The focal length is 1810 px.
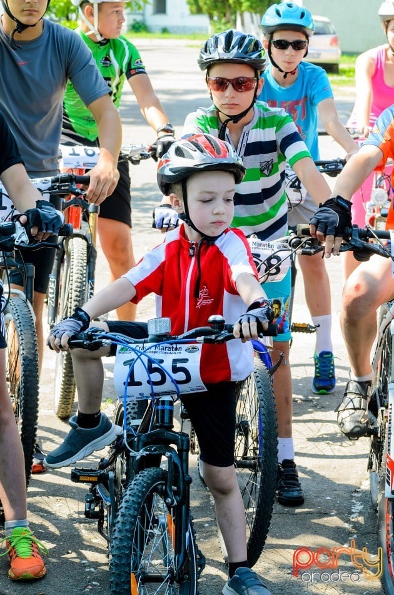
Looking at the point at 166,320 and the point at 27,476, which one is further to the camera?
the point at 27,476

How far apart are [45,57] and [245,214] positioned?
140cm

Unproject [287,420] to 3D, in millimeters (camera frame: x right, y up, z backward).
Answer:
(465, -630, -9288)

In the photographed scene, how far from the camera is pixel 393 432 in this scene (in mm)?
7011

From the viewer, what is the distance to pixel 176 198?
280 inches

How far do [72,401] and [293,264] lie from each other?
1580 mm

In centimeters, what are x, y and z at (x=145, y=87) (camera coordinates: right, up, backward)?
(-35, 144, -1236)

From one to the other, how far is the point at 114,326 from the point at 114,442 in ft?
1.89

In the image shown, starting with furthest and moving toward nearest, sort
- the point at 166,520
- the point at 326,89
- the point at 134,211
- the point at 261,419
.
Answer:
1. the point at 134,211
2. the point at 326,89
3. the point at 261,419
4. the point at 166,520

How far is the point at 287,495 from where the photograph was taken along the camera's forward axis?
9071 mm

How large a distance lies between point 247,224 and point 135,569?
3267mm

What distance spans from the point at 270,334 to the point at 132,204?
17.9 meters

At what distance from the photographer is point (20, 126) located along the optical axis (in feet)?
31.0

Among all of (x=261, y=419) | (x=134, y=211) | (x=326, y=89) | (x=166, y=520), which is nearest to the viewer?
(x=166, y=520)

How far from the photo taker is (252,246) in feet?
27.1

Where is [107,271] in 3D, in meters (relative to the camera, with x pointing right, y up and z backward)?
(-0.86, 0.25, -17.35)

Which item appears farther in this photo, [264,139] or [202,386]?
[264,139]

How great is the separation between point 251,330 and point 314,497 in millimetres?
3612

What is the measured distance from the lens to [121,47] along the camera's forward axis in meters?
12.2

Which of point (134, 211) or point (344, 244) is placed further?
point (134, 211)

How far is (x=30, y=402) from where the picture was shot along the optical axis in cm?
831

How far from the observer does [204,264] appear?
693cm

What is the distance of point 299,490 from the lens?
916cm
